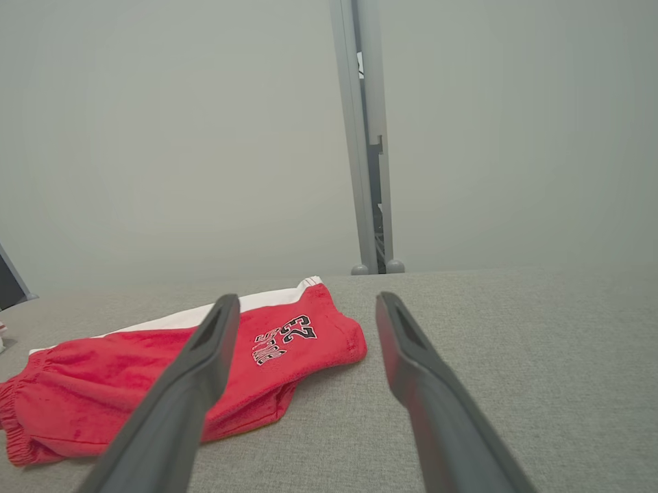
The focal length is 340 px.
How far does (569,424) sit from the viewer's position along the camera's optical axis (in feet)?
0.681

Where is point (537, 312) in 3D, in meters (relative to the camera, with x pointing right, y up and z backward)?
(0.191, -0.061, -0.318)

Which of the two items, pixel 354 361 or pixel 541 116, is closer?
pixel 354 361

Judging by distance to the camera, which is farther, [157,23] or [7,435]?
[157,23]

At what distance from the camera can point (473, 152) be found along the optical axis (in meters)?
0.626

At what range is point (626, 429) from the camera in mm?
200

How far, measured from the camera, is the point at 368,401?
0.237 meters

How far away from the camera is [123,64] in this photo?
620mm

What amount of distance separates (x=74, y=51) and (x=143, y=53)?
0.472 ft

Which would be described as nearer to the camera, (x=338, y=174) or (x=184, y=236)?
(x=338, y=174)

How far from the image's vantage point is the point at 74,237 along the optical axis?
2.570ft

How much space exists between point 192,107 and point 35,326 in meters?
0.454

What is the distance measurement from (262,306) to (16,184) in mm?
806

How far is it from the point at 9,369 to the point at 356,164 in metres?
0.596

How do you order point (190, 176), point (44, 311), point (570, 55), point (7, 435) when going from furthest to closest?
point (190, 176)
point (570, 55)
point (44, 311)
point (7, 435)

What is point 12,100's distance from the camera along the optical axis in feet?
2.172

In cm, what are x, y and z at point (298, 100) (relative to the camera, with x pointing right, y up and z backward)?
(-5.6, 25.9, -61.9)

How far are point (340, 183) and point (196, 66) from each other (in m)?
0.334

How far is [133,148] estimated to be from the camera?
68.2 centimetres

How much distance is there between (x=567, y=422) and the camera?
0.684 feet

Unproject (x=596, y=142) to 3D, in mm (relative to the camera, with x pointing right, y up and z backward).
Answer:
(441, 171, -593)

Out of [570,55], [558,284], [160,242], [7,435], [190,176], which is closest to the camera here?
[7,435]

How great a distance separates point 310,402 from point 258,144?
0.532 meters
